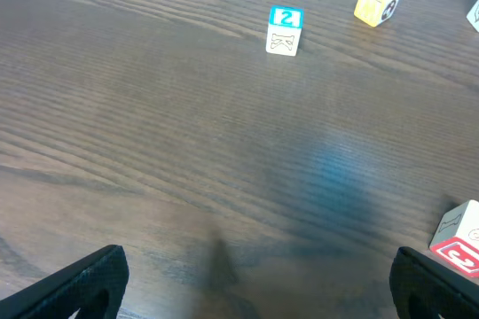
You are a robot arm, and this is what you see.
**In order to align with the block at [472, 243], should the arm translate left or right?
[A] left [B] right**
B

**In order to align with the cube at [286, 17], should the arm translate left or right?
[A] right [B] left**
A

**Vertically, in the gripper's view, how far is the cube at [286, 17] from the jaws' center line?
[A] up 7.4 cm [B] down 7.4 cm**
A

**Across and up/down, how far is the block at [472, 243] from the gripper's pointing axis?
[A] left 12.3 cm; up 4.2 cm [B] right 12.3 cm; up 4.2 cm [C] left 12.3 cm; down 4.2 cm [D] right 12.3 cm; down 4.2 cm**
D

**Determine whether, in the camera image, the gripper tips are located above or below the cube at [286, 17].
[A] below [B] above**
A

